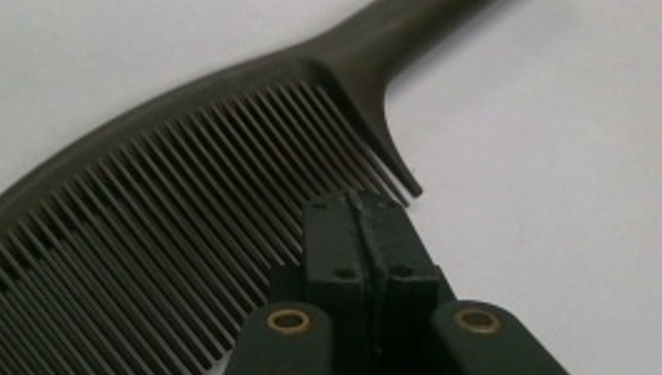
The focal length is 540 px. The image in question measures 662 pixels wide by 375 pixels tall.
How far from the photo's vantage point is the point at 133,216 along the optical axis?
0.323ft

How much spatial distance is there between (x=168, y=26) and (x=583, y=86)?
0.412ft

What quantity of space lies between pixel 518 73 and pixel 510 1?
2.6 centimetres

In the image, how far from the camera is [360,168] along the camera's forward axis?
120 mm

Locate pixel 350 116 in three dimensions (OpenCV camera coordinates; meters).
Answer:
(0.004, -0.016, 0.124)

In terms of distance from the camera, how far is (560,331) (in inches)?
5.62

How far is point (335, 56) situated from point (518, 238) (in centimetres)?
6.8

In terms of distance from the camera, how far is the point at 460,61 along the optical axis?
161 mm

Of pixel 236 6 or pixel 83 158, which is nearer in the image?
pixel 83 158

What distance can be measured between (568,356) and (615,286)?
0.027 meters

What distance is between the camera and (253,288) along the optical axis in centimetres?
10.1

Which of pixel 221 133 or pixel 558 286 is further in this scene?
pixel 558 286

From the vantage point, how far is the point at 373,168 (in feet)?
0.401

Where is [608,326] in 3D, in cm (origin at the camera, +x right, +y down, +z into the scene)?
(7.5, 3.8, 14.9)

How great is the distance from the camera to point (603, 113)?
0.575ft

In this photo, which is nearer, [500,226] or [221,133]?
[221,133]

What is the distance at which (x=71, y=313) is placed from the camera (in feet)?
0.290

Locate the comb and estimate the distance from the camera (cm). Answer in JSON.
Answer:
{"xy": [138, 256], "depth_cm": 9.5}
